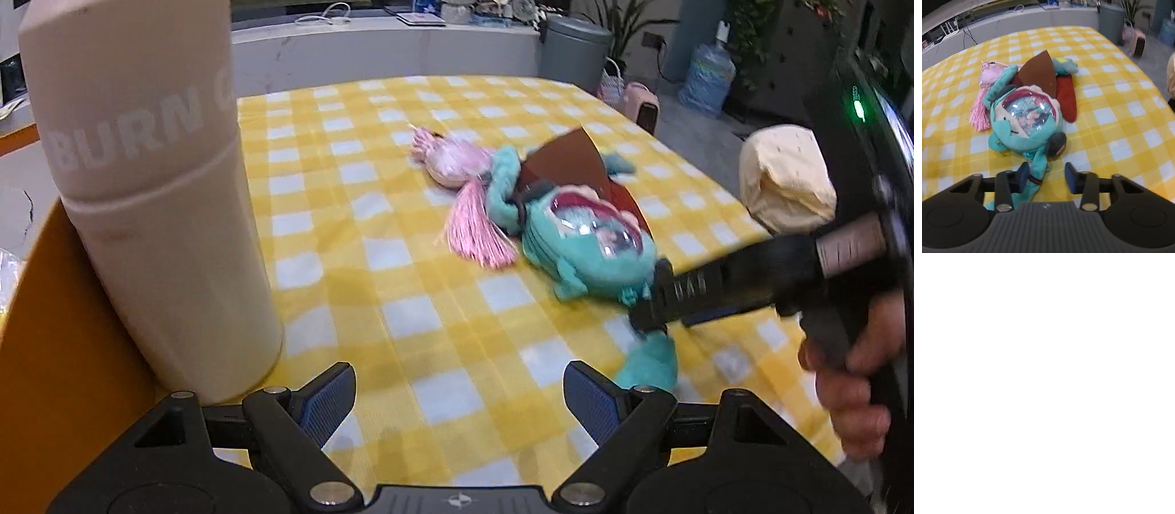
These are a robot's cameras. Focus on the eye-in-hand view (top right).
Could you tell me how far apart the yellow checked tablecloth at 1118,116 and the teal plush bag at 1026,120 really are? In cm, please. 12.8 cm
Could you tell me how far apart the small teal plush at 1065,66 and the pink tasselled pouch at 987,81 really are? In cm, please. 13.3 cm
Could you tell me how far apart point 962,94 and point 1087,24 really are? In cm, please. 139.0 cm
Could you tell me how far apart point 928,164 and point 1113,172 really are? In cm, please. 27.5 cm
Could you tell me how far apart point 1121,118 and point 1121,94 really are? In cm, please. 5.0 cm
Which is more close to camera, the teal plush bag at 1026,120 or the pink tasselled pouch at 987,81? the teal plush bag
